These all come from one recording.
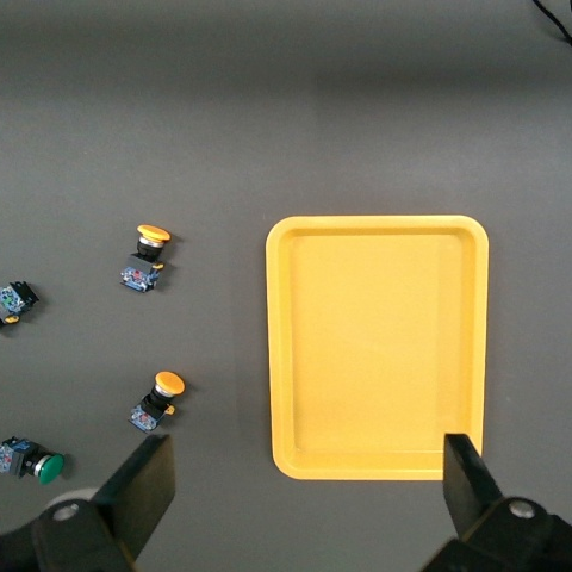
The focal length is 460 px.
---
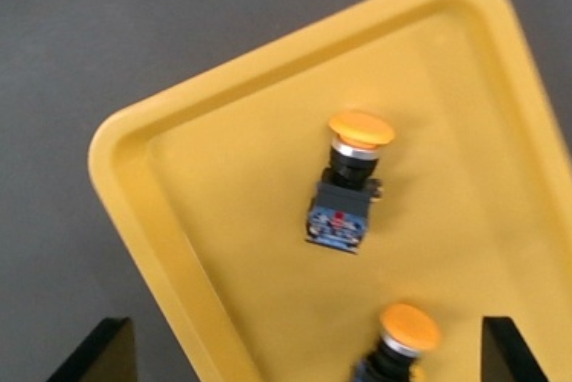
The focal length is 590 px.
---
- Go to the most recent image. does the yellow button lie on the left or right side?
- right
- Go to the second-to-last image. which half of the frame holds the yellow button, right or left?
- left
